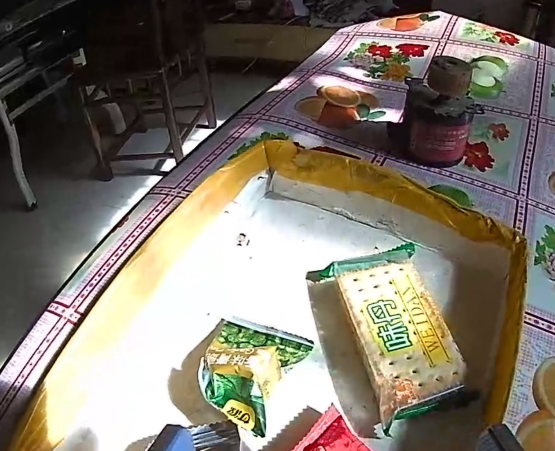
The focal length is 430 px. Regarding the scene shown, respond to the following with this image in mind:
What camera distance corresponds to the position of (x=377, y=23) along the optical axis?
0.550 metres

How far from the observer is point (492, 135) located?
36.5cm

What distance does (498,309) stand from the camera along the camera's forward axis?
0.230 meters

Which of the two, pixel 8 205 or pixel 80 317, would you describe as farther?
pixel 8 205

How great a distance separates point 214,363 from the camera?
191 millimetres

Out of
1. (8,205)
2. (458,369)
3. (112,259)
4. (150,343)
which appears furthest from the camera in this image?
(8,205)

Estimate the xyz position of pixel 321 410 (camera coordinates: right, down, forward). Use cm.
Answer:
(2.1, 9.2, 19.7)

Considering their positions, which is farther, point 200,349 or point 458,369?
point 200,349

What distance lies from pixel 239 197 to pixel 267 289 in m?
0.065

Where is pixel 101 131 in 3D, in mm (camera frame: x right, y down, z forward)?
(-853, -485, 1920)

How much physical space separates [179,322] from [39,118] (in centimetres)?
262.8

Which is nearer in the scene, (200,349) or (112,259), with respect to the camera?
(200,349)

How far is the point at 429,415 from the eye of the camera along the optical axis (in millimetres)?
188

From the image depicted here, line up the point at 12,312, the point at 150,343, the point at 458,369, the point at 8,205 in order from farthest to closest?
the point at 8,205 → the point at 12,312 → the point at 150,343 → the point at 458,369

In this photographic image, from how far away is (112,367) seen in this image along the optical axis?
0.205 meters

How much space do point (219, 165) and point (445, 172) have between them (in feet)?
0.607

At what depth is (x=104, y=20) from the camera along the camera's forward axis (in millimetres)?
1466

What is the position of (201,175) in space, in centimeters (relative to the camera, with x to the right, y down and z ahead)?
(-6.1, -4.1, 33.8)

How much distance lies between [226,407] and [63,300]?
14.9 centimetres

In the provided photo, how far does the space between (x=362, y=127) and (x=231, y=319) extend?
23.6cm

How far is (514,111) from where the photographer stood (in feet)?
1.250

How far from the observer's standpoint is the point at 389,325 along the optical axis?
0.208 meters

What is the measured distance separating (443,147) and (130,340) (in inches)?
10.67
